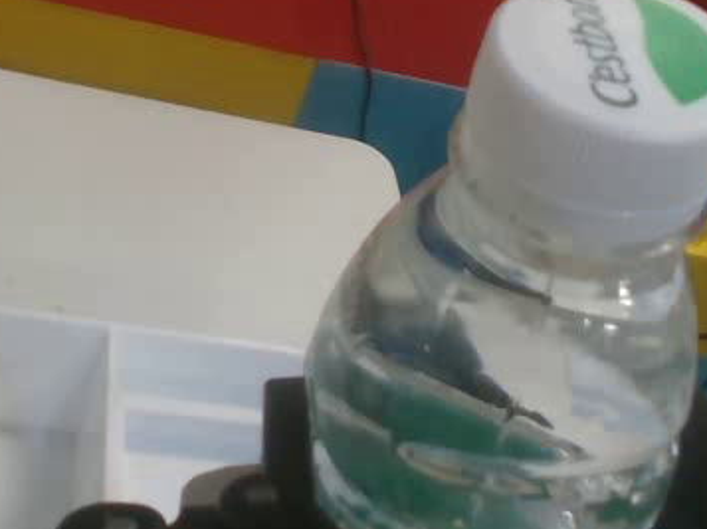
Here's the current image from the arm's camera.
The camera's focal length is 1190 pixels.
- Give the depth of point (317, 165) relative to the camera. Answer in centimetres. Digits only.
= 83
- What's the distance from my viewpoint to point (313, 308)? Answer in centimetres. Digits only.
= 72
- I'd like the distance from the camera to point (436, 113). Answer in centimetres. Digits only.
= 119
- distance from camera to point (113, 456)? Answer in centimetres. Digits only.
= 48
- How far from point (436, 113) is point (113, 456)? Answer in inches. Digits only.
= 30
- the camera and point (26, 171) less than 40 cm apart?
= No.
